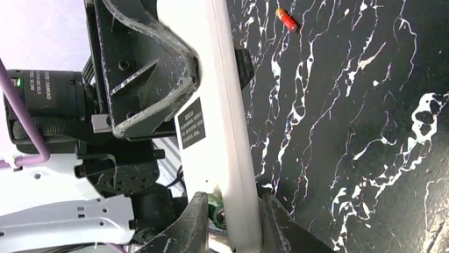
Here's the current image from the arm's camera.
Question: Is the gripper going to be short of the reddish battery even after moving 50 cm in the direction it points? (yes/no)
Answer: No

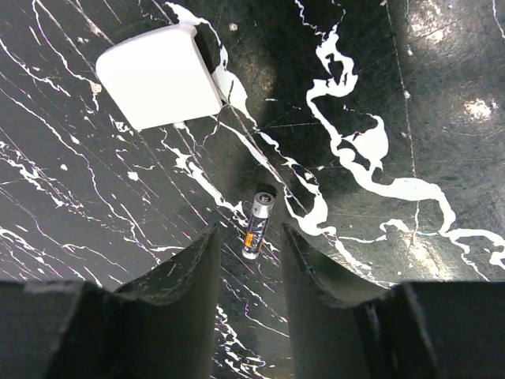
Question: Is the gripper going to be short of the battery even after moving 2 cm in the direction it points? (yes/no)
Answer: No

